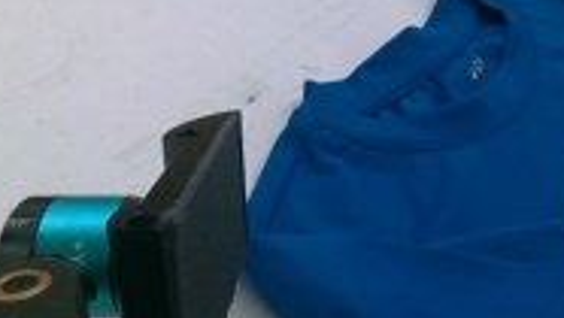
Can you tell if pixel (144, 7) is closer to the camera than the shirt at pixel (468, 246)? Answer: nope
